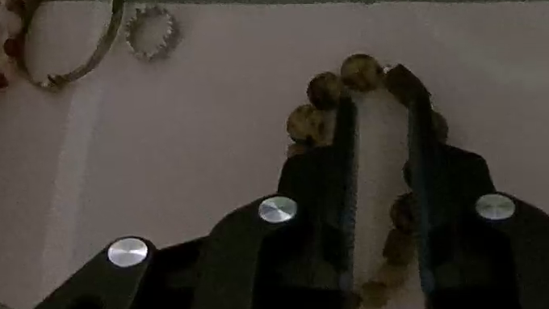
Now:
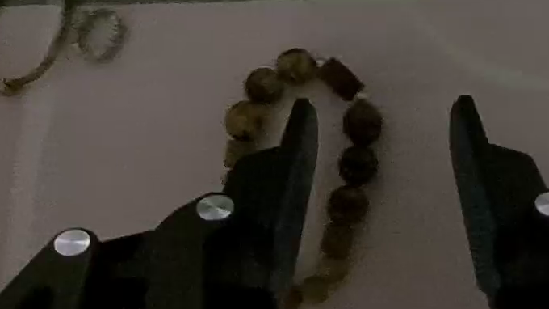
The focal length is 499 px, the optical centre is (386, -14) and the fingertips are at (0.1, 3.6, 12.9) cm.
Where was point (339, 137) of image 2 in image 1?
[404, 144]
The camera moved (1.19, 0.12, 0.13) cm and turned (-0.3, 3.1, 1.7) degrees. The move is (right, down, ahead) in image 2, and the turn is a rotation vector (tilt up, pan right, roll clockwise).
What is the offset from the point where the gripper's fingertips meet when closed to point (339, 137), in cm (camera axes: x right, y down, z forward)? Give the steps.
In image 1: (404, 144)
Lens distortion: small
Corrected for the turn = (404, 144) rotated by (0.3, -3.1, -1.7) degrees = (382, 141)
Disparity in x = 382 - 339 = 43 px
Pixels from centre = 382 - 386 = -4 px
Depth = (focal length · move right - pixels from centre · move ahead) / disparity = (499 · 1.19 - (-4) · 0.13) / 43 = (593.81 - (-0.52)) / 43 = 594.33 / 43 = 13.8 cm
Right of the camera = (x - centre x) · depth / focal length = (339 - 386) · 13.8 / 499 = -1.3 cm
Down from the camera = (y - centre y) · depth / focal length = (137 - (-14)) · 13.8 / 499 = 4.2 cm
From the fingertips = (right, down, depth) - fingertips = (-1.3, 4.2, 13.8) - (0.1, 3.6, 12.9) = (-1.4, 0.6, 0.9) cm
Between the fingers? maybe
